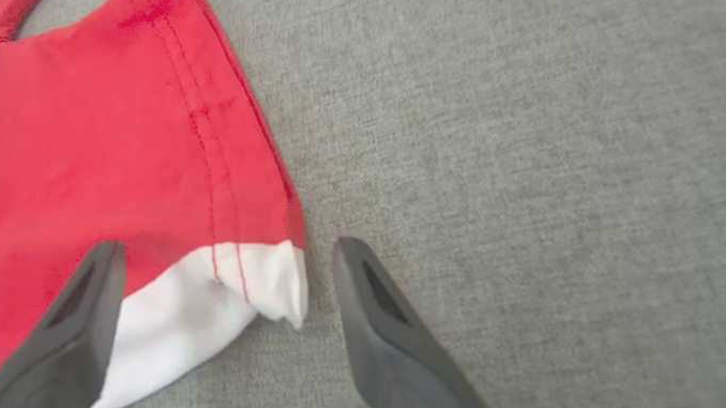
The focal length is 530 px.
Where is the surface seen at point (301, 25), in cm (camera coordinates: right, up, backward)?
(-2.1, 6.0, -18.0)

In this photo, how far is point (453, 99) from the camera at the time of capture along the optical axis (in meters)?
0.151

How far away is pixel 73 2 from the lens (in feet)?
0.767

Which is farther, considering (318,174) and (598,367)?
(318,174)

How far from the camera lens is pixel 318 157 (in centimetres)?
15.1

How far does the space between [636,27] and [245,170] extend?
0.106m

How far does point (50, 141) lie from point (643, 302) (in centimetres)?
18.7

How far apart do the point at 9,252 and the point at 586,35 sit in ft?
0.596

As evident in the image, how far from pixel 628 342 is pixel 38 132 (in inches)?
7.77

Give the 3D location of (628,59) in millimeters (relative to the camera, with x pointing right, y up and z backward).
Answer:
(63, 35, -146)

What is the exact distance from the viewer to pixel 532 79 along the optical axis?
0.149m

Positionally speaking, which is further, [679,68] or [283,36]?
[283,36]

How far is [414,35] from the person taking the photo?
165 mm

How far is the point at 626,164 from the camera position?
0.132 meters

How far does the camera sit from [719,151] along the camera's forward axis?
12.9 centimetres

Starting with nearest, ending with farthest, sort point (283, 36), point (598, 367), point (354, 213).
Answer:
point (598, 367), point (354, 213), point (283, 36)

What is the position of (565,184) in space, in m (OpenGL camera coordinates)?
(0.045, 0.004, -0.133)

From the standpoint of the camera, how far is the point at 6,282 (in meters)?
0.150

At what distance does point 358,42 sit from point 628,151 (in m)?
0.080

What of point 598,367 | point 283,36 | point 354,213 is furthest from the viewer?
point 283,36

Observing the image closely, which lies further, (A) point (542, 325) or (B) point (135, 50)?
(B) point (135, 50)

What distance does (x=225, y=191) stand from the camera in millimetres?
146

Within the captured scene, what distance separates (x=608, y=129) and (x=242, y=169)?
91 mm
